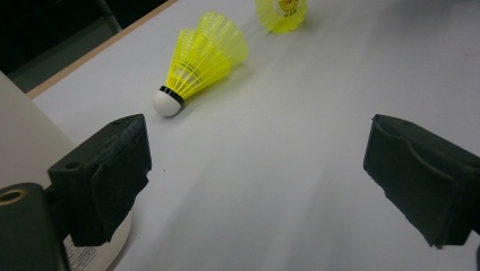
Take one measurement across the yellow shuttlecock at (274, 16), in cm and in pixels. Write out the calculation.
True size ~ 5.9 cm
Edges: (257, 16), (303, 16)
Size in pixels = 303 - 257 = 46 px
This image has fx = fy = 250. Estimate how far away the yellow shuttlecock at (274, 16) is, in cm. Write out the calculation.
Depth = focal length * true size / size in pixels = 250 * 5.9 / 46 = 32.1 cm
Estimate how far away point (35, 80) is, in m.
1.417
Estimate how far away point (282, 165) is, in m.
0.178
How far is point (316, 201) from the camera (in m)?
0.154
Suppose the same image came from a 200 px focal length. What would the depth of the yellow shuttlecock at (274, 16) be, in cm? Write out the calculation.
Depth = focal length * true size / size in pixels = 200 * 5.9 / 46 = 25.7 cm
